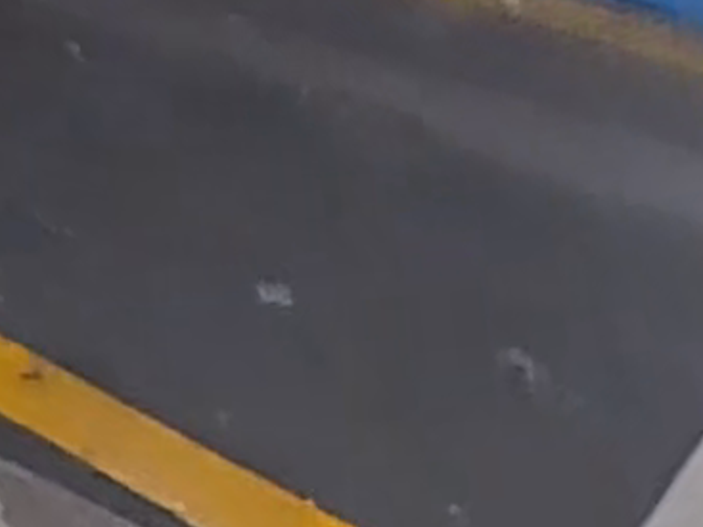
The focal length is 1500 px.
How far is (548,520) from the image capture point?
2.193 metres

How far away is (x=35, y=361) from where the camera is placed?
2.058m

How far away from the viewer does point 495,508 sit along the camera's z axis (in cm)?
219.7

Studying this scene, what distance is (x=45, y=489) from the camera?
72.69 inches

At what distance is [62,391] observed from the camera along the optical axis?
6.707 ft

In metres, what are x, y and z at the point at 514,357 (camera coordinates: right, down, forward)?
(0.223, 0.132, 2.183)

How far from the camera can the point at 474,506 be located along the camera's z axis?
7.280 feet

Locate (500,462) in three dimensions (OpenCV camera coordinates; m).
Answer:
(0.207, 0.283, 2.211)

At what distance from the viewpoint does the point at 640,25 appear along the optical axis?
281.9 cm

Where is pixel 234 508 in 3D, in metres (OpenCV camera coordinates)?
(-0.147, 0.307, 1.891)

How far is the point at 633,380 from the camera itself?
2167 millimetres

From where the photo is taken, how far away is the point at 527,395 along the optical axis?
2197mm
